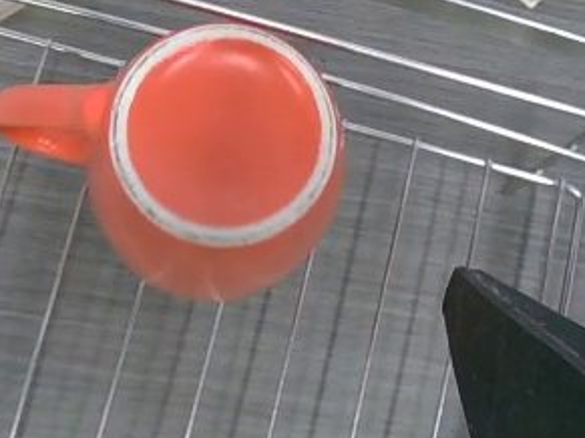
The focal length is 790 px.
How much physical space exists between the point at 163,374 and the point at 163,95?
0.15m

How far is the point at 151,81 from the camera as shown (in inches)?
7.66

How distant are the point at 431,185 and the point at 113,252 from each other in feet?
0.44

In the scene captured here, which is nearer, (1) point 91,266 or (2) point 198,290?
(2) point 198,290

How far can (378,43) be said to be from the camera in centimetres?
34.2

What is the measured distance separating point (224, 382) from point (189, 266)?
0.12 meters

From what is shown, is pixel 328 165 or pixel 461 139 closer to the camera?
pixel 328 165

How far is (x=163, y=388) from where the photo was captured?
1.018 ft

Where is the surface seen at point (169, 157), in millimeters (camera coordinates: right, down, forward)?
(-31, -15, 193)

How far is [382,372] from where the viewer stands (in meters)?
0.33

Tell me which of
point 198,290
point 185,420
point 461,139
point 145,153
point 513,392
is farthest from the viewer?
point 461,139

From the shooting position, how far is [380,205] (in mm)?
334

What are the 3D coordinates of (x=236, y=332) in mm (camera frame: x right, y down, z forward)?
(-23, 45, 318)

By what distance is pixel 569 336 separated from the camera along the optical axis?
108 millimetres

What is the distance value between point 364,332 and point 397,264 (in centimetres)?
3.1

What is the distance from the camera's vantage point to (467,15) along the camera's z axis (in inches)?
9.14

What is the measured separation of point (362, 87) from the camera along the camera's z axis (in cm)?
33.2

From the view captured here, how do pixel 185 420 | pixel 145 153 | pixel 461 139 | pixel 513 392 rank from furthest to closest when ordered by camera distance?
pixel 461 139
pixel 185 420
pixel 145 153
pixel 513 392

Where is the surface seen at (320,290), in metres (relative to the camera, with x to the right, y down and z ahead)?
(0.011, 0.029, 0.325)

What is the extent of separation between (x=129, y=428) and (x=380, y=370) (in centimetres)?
10.3

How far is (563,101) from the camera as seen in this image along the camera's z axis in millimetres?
353

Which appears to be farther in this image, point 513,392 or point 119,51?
point 119,51

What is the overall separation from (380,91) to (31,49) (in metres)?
0.15
